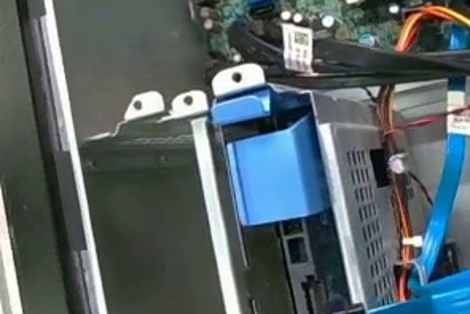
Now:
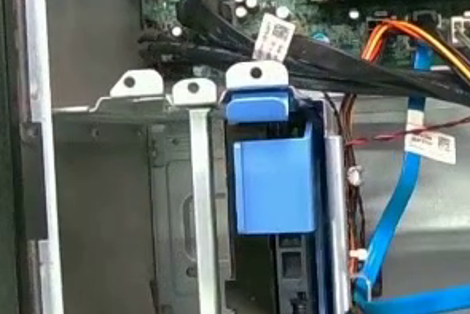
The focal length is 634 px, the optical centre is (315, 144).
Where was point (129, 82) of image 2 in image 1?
[138, 104]
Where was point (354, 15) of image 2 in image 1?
[394, 9]
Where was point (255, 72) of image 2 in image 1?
[236, 77]
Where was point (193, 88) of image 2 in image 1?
[188, 100]
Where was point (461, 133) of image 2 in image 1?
out of view
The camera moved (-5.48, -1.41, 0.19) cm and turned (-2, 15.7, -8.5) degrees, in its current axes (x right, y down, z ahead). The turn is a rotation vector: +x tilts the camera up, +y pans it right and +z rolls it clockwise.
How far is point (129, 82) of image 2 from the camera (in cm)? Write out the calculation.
Same point in image 1: (138, 104)
Lens distortion: small
With the camera's turn undone = (138, 104) rotated by (2, -15.7, 8.5) degrees = (-60, 32)
Parallax in x = -60 - 129 = -189 px
Pixels from centre = -60 - 315 = -375 px
Depth = (focal length * move right - pixels from centre * move ahead) / parallax = (634 * (-5.48) - (-375) * 0.19) / (-189) = (-3474.32 - (-71.25)) / (-189) = -3403.07 / (-189) = 18.0 cm
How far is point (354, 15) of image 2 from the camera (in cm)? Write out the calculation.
Same point in image 1: (394, 9)
Lens distortion: small
With the camera's turn undone = (394, 9) rotated by (2, -15.7, 8.5) degrees = (241, -14)
Parallax in x = 241 - 354 = -113 px
Pixels from centre = 241 - 315 = -74 px
Depth = (focal length * move right - pixels from centre * move ahead) / parallax = (634 * (-5.48) - (-74) * 0.19) / (-113) = (-3474.32 - (-14.06)) / (-113) = -3460.26 / (-113) = 30.6 cm
